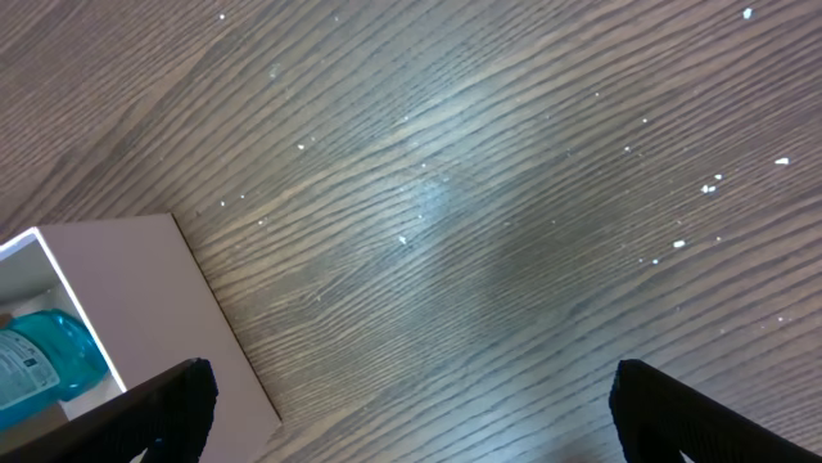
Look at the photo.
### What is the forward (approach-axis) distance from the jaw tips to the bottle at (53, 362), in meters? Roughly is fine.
Around 0.17m to go.

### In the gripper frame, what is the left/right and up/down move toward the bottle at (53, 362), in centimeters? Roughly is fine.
It's 27cm left and 15cm down in the gripper's frame.

